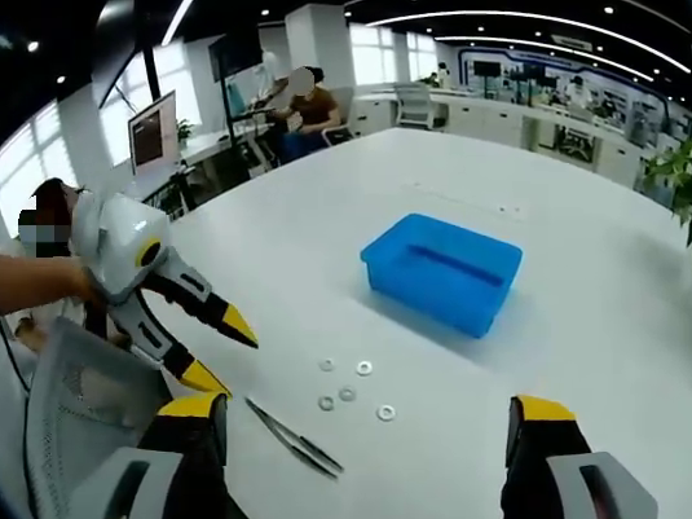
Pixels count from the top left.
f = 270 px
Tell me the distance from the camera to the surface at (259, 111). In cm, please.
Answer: About 167.1 cm from the camera.
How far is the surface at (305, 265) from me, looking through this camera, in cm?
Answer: I'd say 40.4 cm.
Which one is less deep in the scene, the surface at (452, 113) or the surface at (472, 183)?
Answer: The surface at (472, 183) is nearer.
